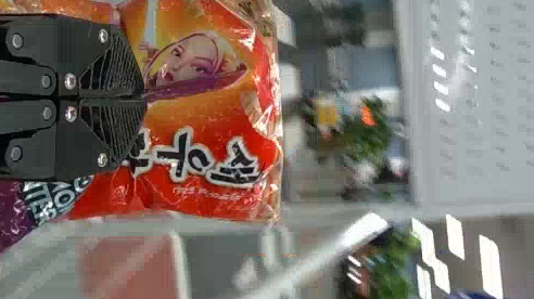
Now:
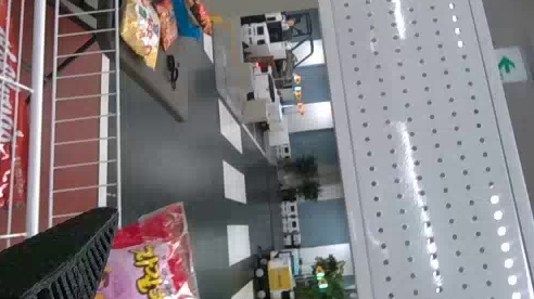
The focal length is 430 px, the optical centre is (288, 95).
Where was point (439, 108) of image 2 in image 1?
out of view
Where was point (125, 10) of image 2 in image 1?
out of view
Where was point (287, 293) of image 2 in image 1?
[333, 127]
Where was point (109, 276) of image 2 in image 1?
out of view
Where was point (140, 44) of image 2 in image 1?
out of view
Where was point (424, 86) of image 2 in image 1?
out of view
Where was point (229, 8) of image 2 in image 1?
out of view
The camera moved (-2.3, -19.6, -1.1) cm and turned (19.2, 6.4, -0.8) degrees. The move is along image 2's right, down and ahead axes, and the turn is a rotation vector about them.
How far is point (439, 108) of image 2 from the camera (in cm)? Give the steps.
Match in image 1: out of view, so can't triangulate
Depth ≈ 46.7 cm
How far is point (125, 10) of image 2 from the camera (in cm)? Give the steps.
Match in image 1: out of view, so can't triangulate
Depth ≈ 115.3 cm
